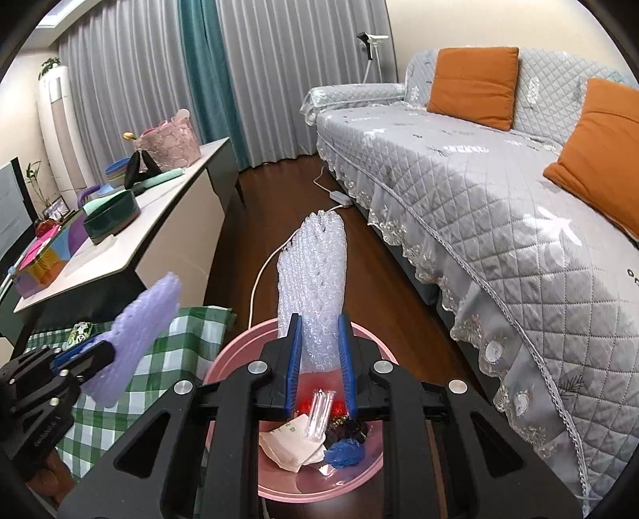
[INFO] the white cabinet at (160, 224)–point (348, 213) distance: 84.6 cm
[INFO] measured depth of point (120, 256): 29.2 cm
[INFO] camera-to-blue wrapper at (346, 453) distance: 30.7 cm
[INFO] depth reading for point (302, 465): 32.4 cm
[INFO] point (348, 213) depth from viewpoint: 110.1 cm
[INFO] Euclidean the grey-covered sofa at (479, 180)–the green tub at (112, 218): 66.5 cm
